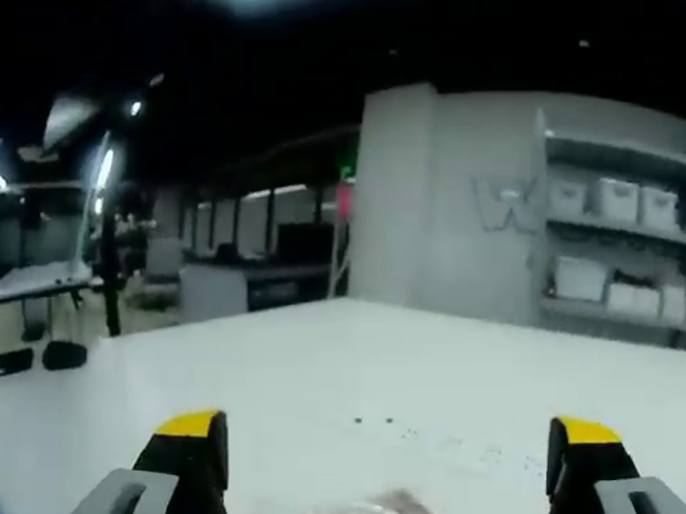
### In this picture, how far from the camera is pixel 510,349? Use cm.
50.1 cm.

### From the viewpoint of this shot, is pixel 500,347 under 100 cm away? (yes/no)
Yes.

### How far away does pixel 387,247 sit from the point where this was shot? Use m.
2.598 m.

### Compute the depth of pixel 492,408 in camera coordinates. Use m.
0.284 m.

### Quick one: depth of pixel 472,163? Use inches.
92.2 in.

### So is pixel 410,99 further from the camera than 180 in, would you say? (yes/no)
No.

